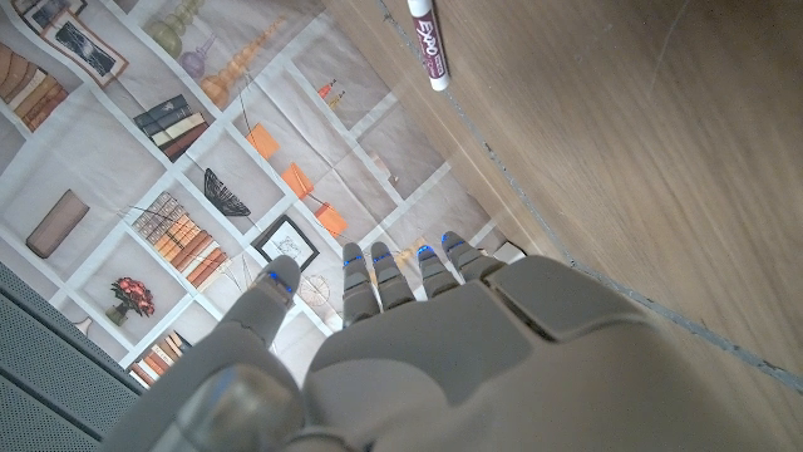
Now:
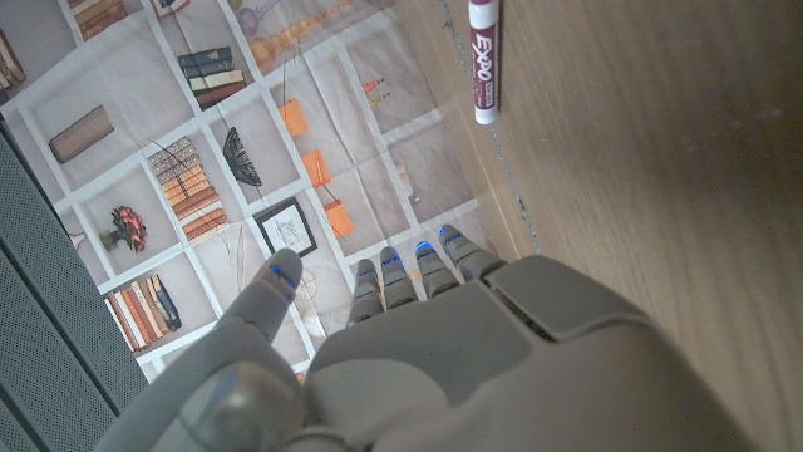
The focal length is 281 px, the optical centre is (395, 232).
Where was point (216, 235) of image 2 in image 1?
[221, 274]
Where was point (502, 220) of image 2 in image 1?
[475, 169]
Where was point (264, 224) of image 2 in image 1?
[263, 248]
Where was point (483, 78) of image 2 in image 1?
[431, 53]
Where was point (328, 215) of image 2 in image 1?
[320, 220]
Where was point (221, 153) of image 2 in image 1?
[203, 196]
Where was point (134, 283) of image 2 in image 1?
[155, 346]
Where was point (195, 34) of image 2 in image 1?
[143, 92]
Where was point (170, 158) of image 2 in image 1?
[154, 218]
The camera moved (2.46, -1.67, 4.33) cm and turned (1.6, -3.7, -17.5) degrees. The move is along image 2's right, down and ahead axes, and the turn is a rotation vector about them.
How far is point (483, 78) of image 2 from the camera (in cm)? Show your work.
Match in image 1: (431, 53)
Lens distortion: small, but non-square pixels can throw off triangulation
Depth ≈ 19.0 cm
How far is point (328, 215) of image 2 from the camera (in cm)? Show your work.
Match in image 1: (320, 220)
Lens distortion: small
Corrected for the turn = (320, 220) rotated by (-1.6, 3.7, 17.5) degrees = (345, 209)
Shift in x = 345 - 328 = 17 px
Pixels from centre = 345 - 395 = -50 px
Depth = (focal length × move right - pixels from centre × move ahead) / shift = (281 × 2.46 - (-50) × 4.33) / 17 = (691.26 - (-216.5)) / 17 = 907.76 / 17 = 53.4 cm
